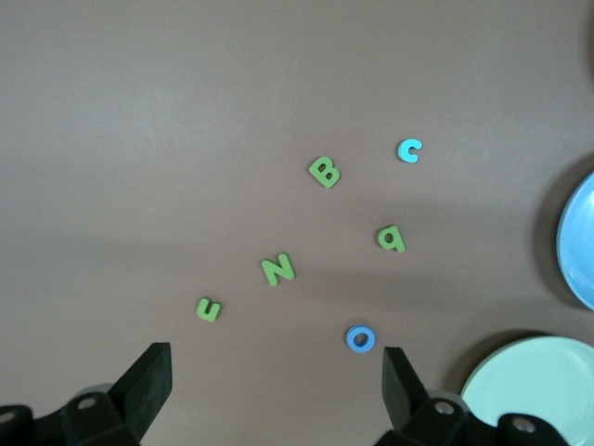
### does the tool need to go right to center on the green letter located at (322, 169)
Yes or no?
Yes.

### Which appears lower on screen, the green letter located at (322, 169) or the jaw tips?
The jaw tips are lower in the photo.

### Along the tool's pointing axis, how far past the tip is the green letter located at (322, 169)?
The gripper's remaining advance to be level with the green letter located at (322, 169) is 0.243 meters.

